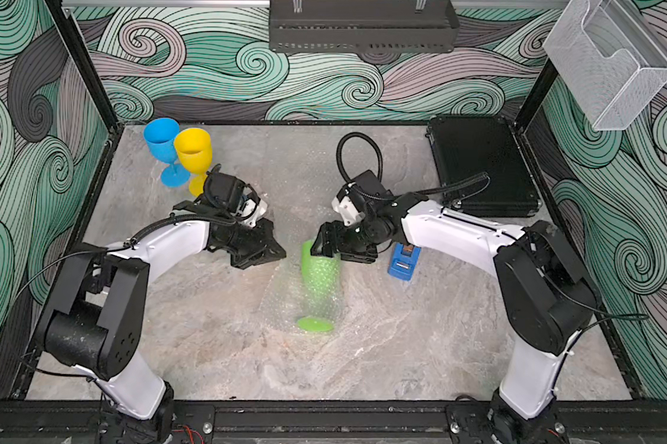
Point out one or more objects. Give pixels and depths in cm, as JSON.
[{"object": "blue plastic wine glass", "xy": [159, 132], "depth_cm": 99.2}, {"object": "black base rail", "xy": [333, 418], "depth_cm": 76.4}, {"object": "black hard case", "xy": [483, 171], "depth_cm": 63.2}]
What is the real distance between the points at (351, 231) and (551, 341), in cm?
38.3
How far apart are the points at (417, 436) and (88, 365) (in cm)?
58.6
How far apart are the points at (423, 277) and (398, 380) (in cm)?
22.3
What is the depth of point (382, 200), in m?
0.75
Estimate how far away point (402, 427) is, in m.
0.76
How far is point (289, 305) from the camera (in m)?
0.89
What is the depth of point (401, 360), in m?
0.83
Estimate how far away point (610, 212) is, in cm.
93.9
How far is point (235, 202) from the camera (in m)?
0.78
